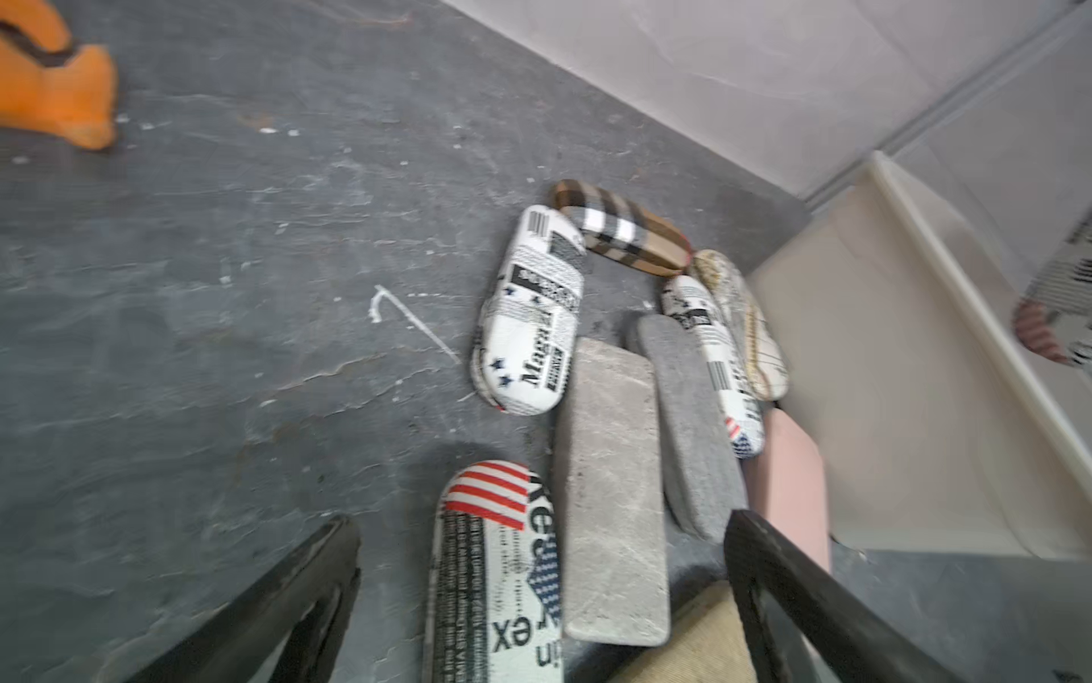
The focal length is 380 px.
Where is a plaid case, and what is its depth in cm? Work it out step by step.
Position in the image: (627, 233)
Endpoints: (608, 257), (631, 201)
Apparent span = √((631 - 608)² + (257 - 201)²) = 61 px
Actual span ≈ 5.5 cm
Depth = focal length · actual span / apparent span = 380 · 5.5 / 61 = 34.3 cm
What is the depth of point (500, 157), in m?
0.360
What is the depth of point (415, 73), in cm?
35.4
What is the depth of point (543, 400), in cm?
23.9
